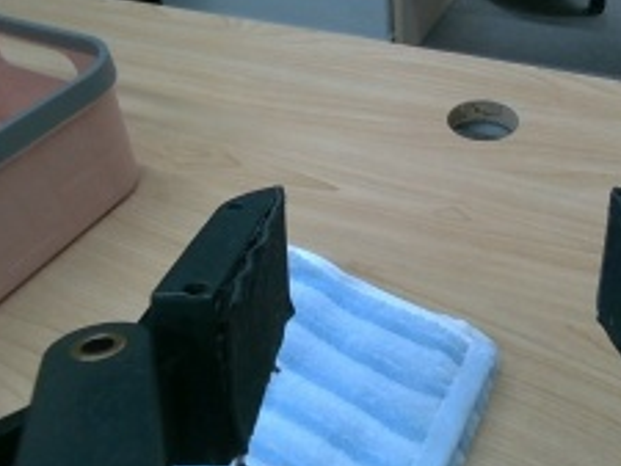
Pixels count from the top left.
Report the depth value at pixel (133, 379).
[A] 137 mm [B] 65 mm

B

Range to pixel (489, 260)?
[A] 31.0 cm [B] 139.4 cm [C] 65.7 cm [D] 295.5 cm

A

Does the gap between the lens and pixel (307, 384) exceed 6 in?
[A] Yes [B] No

A

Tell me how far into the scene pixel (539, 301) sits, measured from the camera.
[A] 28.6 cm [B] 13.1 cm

A

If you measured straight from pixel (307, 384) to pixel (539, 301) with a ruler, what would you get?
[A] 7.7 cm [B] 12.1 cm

B

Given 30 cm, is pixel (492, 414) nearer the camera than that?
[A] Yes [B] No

A

